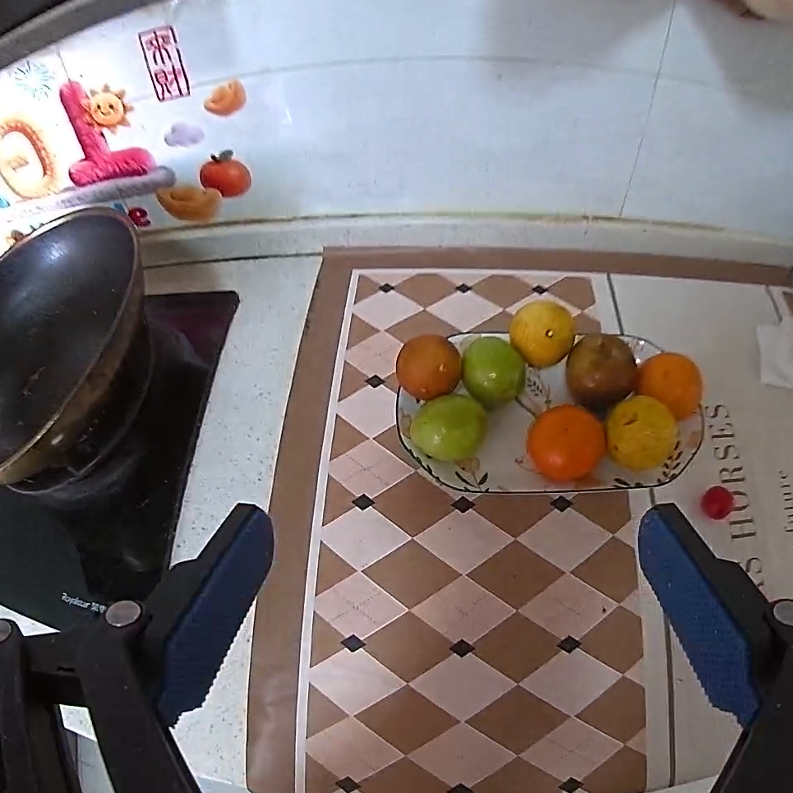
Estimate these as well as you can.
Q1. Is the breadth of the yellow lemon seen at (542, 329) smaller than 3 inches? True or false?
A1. true

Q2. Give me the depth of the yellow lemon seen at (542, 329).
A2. 16.4 inches

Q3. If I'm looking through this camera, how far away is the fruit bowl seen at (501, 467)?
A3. 16.4 inches

